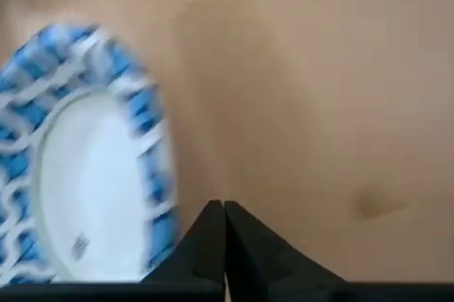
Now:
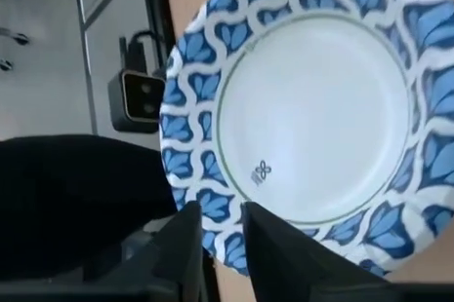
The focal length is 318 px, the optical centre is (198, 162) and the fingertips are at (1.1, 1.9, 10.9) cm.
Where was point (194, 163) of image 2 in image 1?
[9, 246]
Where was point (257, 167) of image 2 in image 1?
[76, 241]
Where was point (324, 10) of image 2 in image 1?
[101, 86]
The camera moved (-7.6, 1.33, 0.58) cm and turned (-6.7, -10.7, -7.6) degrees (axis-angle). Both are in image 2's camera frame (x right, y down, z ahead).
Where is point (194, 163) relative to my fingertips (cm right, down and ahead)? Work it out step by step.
Same point in image 1: (9, 246)
Lens distortion: small
Corrected for the turn = (9, 246) rotated by (6.7, 10.7, 7.6) degrees = (79, 183)
Shift in x = 79 - 194 = -115 px
Pixels from centre = 79 - 198 = -119 px
Depth = (focal length * move right - pixels from centre * move ahead) / shift = (318 * (-7.6) - (-119) * 0.58) / (-115) = (-2416.8 - (-69.02)) / (-115) = -2347.78 / (-115) = 20.4 cm
Right of the camera = (x - centre x) * depth / focal length = (194 - 198) * 20.4 / 318 = -0.3 cm
Down from the camera = (y - centre y) * depth / focal length = (163 - 162) * 20.4 / 318 = 0.1 cm
From the fingertips = (right, down, depth) - fingertips = (-0.3, 0.1, 20.4) - (1.1, 1.9, 10.9) = (-1.4, -1.8, 9.5) cm
Would the fingertips close on that exact spot? no
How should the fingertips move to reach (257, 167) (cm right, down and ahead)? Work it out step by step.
Same point in image 1: (76, 241)
Lens distortion: small
Corrected for the turn = (76, 241) rotated by (6.7, 10.7, 7.6) degrees = (136, 188)
Shift in x = 136 - 257 = -121 px
Pixels from centre = 136 - 198 = -62 px
Depth = (focal length * move right - pixels from centre * move ahead) / shift = (318 * (-7.6) - (-62) * 0.58) / (-121) = (-2416.8 - (-35.96)) / (-121) = -2380.84 / (-121) = 19.7 cm
Right of the camera = (x - centre x) * depth / focal length = (257 - 198) * 19.7 / 318 = 3.7 cm
Down from the camera = (y - centre y) * depth / focal length = (167 - 162) * 19.7 / 318 = 0.3 cm
From the fingertips = (right, down, depth) - fingertips = (3.7, 0.3, 19.7) - (1.1, 1.9, 10.9) = (2.6, -1.6, 8.8) cm
Would the fingertips close on that exact spot? no
